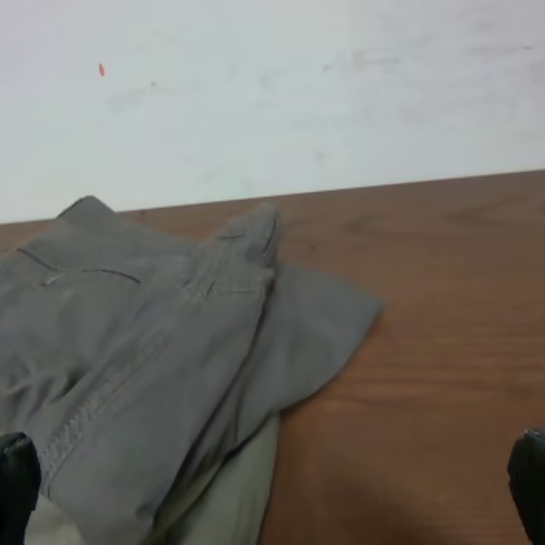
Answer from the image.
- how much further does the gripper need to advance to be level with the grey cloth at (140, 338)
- 15.0cm
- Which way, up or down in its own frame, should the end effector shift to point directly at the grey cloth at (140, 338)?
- down
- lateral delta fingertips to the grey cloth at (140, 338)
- left by 7.0cm
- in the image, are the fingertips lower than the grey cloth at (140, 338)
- yes
